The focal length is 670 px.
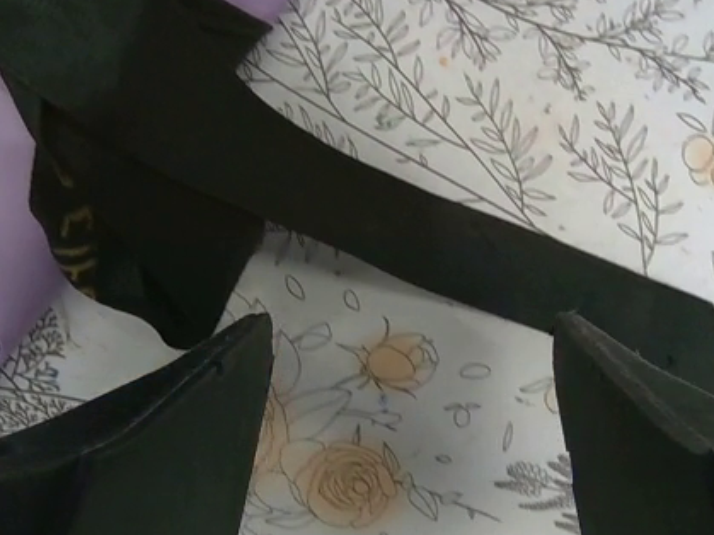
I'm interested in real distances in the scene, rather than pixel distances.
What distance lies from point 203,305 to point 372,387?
63 mm

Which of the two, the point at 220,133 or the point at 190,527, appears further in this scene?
the point at 220,133

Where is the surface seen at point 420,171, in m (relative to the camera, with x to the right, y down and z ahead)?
(0.017, -0.025, 0.174)

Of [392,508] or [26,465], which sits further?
[392,508]

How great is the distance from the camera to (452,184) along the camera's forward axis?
6.86 inches

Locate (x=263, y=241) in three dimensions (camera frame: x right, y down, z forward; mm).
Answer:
(-24, -7, 179)

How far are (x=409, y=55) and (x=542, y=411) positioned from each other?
104mm

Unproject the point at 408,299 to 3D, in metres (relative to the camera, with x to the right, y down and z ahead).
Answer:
(0.014, 0.008, 0.181)

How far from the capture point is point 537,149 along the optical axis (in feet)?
0.56

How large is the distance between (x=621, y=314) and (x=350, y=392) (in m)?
0.08

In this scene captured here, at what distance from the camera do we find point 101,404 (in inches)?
3.83

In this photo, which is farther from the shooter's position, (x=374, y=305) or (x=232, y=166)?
(x=374, y=305)

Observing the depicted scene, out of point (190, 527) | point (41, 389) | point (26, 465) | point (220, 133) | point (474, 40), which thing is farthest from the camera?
point (41, 389)

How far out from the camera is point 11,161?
0.12 meters

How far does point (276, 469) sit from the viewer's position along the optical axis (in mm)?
192

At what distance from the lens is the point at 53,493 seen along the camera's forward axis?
65 mm

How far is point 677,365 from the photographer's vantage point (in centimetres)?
18.2

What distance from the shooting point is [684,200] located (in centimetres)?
17.3

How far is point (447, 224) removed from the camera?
17.3 cm

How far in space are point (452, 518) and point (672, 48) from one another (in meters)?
0.14

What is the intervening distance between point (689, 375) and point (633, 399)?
10.5 cm

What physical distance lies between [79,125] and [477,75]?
0.10 m

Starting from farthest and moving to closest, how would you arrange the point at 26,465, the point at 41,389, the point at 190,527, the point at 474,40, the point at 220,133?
the point at 41,389
the point at 474,40
the point at 220,133
the point at 190,527
the point at 26,465
